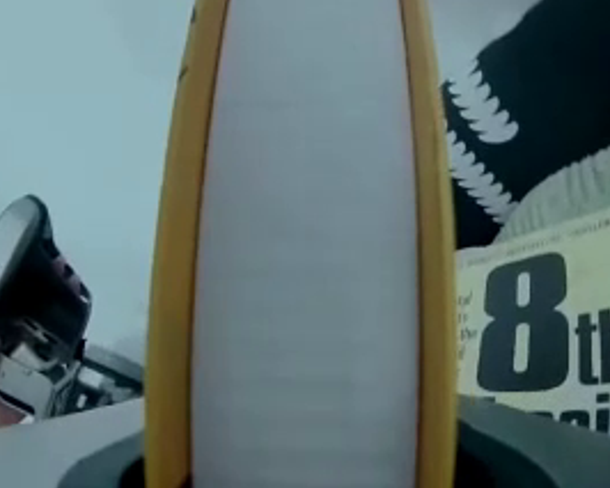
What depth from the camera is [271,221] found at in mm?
64

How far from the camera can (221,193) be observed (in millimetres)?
65

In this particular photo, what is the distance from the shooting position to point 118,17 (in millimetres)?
421

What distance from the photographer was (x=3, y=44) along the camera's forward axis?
49.5cm

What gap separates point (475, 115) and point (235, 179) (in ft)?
1.235

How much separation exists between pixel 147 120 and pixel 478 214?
590 mm

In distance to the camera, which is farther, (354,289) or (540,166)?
(540,166)

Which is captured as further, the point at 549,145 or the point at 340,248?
the point at 549,145

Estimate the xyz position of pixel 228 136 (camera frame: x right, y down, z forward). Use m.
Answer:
(-0.016, -0.022, 0.066)

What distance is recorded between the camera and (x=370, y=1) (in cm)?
7.0

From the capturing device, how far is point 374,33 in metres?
0.069

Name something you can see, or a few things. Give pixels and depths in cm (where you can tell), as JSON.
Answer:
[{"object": "yellow book", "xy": [301, 191], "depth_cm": 6.5}, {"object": "cream book", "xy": [567, 351]}]

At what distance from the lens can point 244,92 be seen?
0.222ft

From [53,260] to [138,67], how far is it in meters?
0.397

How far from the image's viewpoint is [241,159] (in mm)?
66

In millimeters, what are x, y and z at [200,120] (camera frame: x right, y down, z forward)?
(-21, -25, 65)

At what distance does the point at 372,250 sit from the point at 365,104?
1.19 inches

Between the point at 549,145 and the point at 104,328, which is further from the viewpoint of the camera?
the point at 104,328
